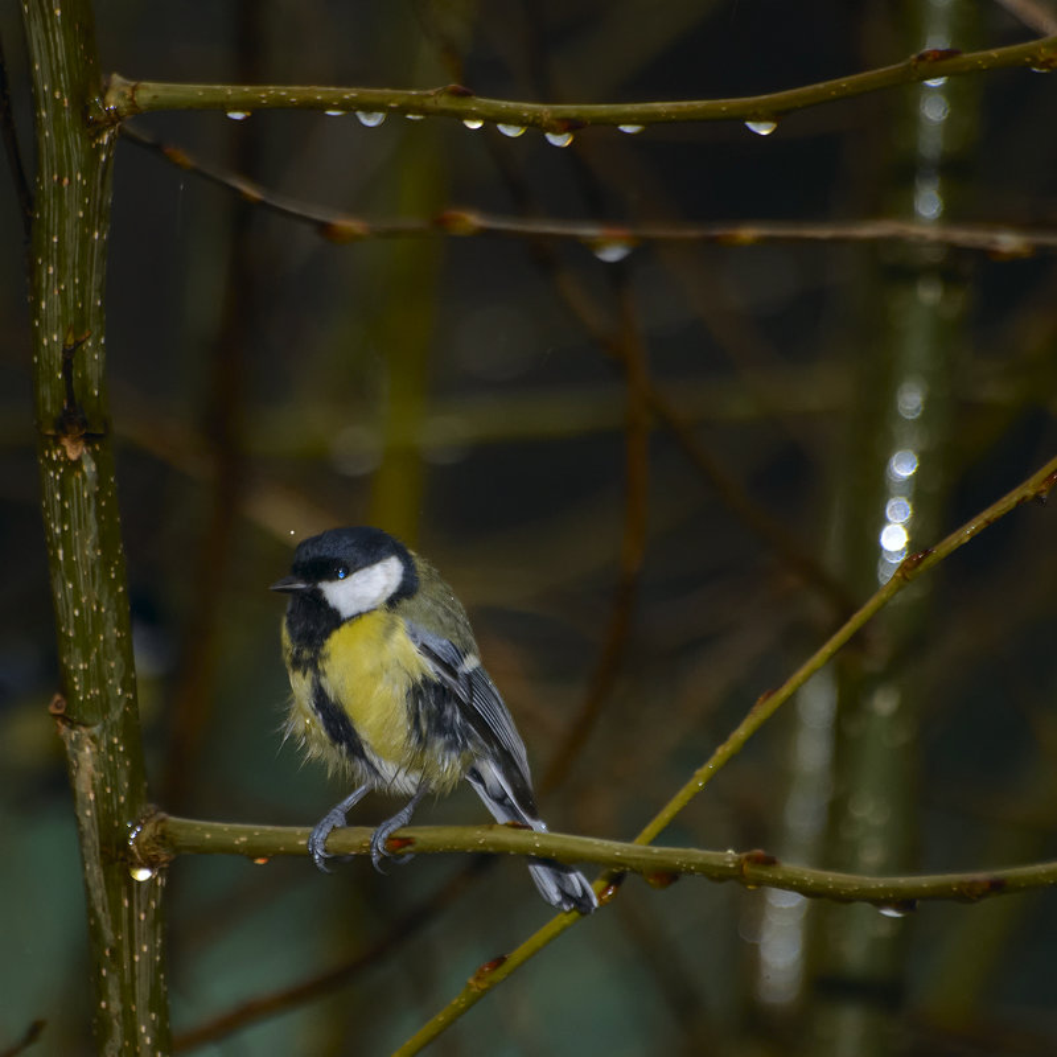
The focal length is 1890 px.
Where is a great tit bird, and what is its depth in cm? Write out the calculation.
Location: (402, 694)
Opposite edges: (301, 543), (582, 913)
Apparent size = sqrt((582 - 301)^2 + (913 - 543)^2) = 465 px
Actual size ≈ 12.8 cm
Depth = focal length * actual size / apparent size = 1890 * 12.8 / 465 = 52.0 cm
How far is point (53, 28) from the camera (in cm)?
41.9
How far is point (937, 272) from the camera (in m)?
0.684
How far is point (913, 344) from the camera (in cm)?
68.4
